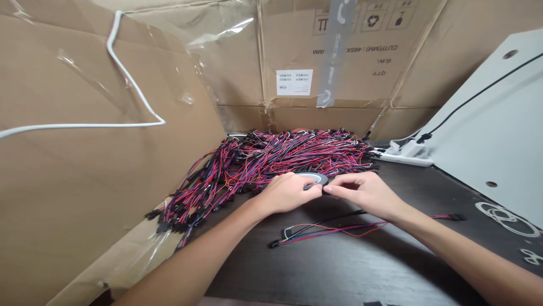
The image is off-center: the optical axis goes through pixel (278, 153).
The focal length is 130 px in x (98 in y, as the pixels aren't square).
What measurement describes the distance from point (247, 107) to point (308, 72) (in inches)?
9.24

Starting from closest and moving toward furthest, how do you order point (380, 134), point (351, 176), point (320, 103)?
point (351, 176)
point (320, 103)
point (380, 134)

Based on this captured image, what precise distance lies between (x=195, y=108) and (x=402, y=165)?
0.612m

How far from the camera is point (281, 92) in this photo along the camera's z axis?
40.7 centimetres

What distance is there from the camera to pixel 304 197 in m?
0.205

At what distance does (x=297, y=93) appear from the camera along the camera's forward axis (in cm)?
39.9

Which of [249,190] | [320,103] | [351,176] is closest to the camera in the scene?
[351,176]

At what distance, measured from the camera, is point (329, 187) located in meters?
0.223

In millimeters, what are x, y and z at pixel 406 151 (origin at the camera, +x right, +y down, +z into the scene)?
(367, -6, 383)

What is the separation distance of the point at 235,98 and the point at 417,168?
632 millimetres

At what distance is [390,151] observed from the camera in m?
0.400

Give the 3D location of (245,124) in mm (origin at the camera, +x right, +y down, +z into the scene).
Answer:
(-135, -150, 539)

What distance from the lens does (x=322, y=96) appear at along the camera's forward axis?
1.297 feet

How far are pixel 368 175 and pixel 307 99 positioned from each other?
0.333 meters

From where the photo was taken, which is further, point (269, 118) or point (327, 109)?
point (269, 118)

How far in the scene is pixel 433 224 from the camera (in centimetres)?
16.0

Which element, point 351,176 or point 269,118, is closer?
point 351,176

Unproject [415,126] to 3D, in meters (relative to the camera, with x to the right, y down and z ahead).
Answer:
(0.453, -0.113, 0.443)

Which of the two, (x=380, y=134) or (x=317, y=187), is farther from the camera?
(x=380, y=134)

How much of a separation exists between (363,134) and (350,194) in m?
0.397

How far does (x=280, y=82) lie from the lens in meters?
0.388

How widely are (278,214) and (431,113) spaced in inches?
23.01

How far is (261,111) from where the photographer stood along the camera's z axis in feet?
1.567
